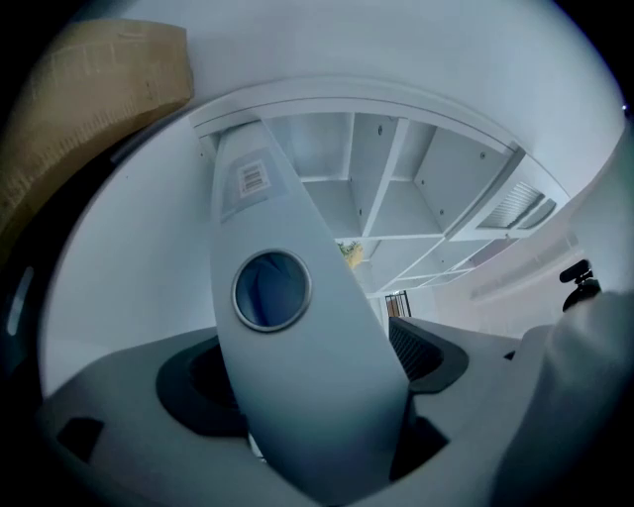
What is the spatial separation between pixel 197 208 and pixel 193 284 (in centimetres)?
9.5

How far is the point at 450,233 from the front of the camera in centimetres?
35.9

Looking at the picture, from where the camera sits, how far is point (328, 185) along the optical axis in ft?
1.52

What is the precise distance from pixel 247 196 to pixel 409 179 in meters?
0.58

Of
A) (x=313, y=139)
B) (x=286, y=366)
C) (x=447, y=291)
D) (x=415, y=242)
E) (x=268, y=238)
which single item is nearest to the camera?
(x=286, y=366)

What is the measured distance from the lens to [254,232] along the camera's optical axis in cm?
9.8

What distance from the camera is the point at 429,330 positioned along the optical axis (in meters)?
0.07

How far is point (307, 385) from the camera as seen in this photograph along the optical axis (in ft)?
0.20

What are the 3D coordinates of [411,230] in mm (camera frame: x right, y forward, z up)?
(259, 380, 60)

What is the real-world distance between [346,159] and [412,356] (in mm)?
504

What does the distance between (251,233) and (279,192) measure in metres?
0.04

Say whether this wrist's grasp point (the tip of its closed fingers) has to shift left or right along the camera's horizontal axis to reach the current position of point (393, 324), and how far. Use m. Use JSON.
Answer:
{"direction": "right", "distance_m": 0.050}

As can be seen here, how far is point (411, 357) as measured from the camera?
80mm

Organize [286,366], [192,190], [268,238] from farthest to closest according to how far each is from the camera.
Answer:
[192,190] → [268,238] → [286,366]

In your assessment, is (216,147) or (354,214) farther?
(354,214)

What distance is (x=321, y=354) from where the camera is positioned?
68mm

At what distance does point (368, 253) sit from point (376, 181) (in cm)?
85.1

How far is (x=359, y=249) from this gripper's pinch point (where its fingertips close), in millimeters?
376

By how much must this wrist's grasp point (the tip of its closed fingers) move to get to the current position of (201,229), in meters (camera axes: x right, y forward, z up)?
(-0.160, 0.054, 0.082)

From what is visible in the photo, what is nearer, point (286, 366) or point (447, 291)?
point (286, 366)

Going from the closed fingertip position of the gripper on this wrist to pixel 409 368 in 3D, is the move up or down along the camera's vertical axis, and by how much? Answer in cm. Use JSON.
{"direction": "down", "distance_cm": 3.0}

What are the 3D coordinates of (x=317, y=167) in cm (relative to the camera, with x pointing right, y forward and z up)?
(-0.6, 45.3, 27.4)

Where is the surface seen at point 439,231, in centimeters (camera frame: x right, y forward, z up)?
(35.8, 37.5, 6.0)

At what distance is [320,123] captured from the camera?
325mm

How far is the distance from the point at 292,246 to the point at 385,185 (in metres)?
0.22

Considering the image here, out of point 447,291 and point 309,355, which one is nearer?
point 309,355

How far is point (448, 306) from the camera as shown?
411.9 cm
